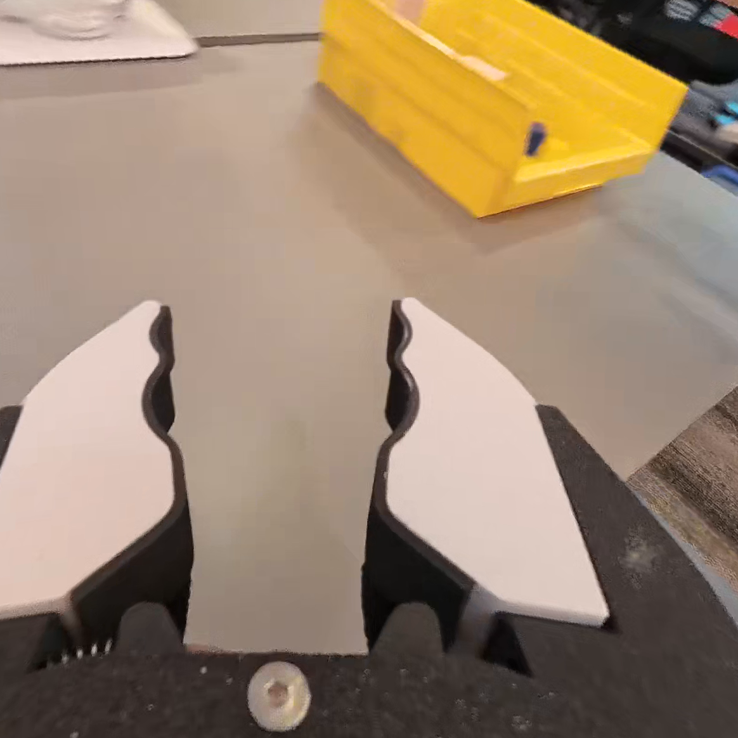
[request] Say which is more distant from the camera: the spot at pixel (657, 157) or the yellow box seen at (435, 102).
[reply] the spot at pixel (657, 157)
[request] Identify the one closer to the camera: the white stand seen at (66, 36) or the spot at pixel (20, 432).
[reply] the spot at pixel (20, 432)
[request] Tell me the distance from the viewpoint to the spot at pixel (1, 367).
[reply] 23.6 centimetres
